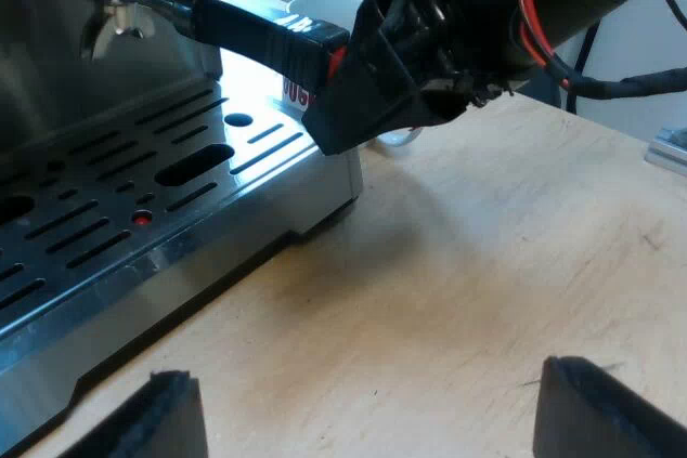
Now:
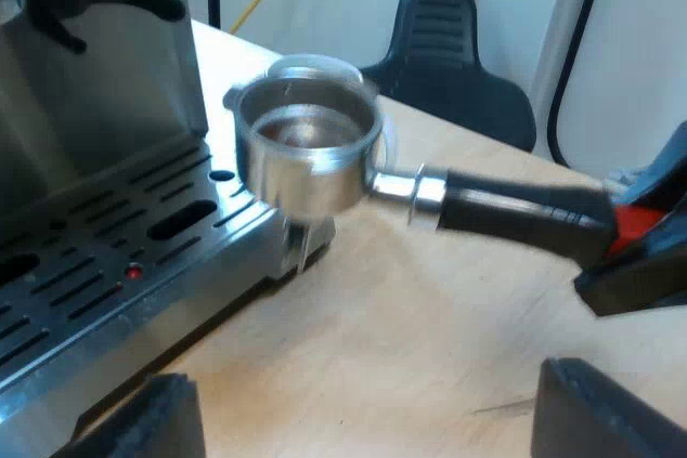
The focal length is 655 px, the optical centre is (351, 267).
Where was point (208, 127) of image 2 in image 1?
[222, 69]
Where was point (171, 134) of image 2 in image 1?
[180, 77]
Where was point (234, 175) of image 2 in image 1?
[253, 121]
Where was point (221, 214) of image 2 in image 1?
[240, 161]
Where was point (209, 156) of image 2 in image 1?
[225, 99]
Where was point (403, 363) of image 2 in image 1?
[443, 328]
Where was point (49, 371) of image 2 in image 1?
[44, 325]
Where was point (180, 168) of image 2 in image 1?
[193, 110]
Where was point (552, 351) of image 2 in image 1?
[606, 318]
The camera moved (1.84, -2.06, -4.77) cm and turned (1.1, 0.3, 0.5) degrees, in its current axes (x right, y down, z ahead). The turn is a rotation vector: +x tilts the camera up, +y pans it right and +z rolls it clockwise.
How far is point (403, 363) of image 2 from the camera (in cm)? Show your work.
Same point in image 1: (443, 328)
Lens distortion: small
Without the rotation = (443, 328) rotated by (-1.1, -0.3, -0.5) degrees = (440, 340)
Parallax in x = 440 − 403 = 37 px
Pixels from centre = 440 − 351 = 89 px
Depth = (focal length × move right − pixels from centre × move ahead) ÷ parallax = (655 × 1.84 − 89 × (-4.77)) ÷ 37 = (1205.2 − (-424.53)) ÷ 37 = 1629.73 ÷ 37 = 44.0 cm
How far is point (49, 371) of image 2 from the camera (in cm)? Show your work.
Same point in image 1: (44, 325)
Lens distortion: small
Without the rotation = (44, 325) rotated by (-1.1, -0.3, -0.5) degrees = (40, 341)
Parallax in y = 341 − 371 = -30 px
Pixels from centre = 341 − 267 = 74 px
Depth = (focal length × move down − pixels from centre × move ahead) ÷ parallax = (655 × (-2.06) − 74 × (-4.77)) ÷ (-30) = (-1349.3 − (-352.98)) ÷ (-30) = -996.32 ÷ (-30) = 33.2 cm
